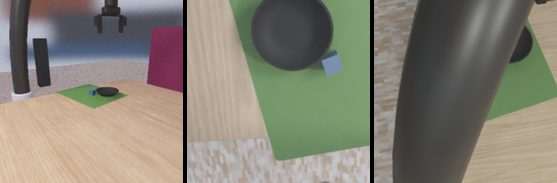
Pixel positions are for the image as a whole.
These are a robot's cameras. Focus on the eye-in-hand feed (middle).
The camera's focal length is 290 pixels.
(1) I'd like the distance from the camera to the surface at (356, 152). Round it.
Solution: 1.18 meters
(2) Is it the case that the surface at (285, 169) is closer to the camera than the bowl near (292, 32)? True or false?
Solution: False
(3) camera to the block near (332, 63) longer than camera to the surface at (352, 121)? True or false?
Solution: False
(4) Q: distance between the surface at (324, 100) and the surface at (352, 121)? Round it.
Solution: 0.06 meters
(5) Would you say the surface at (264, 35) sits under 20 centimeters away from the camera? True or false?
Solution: False
